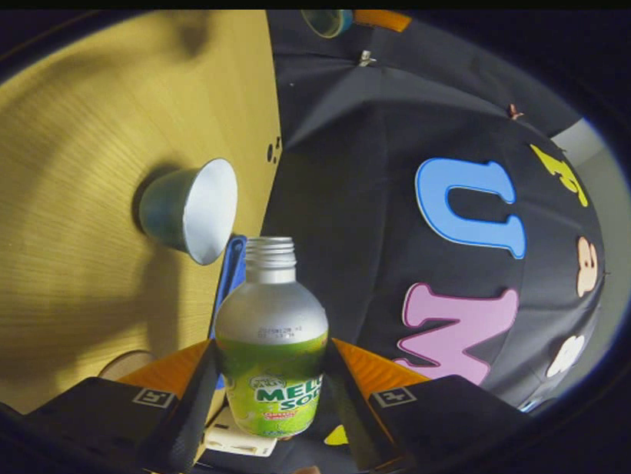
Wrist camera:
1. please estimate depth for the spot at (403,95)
I'd estimate 460mm.
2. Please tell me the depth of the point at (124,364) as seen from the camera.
The camera is 107mm from the point at (124,364).
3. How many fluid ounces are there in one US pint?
There are 16 US fluid ounces in one US pint.
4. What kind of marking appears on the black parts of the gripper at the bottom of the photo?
Each bears a square marker with a black-and-white pattern.
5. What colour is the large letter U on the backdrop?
The letter U is blue.
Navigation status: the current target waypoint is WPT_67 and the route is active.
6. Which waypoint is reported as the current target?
The waypoint is WPT_67.
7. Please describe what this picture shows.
A gripper holds an open bottle near a table on which a cup is visible, with large letters displayed on a dark backdrop.
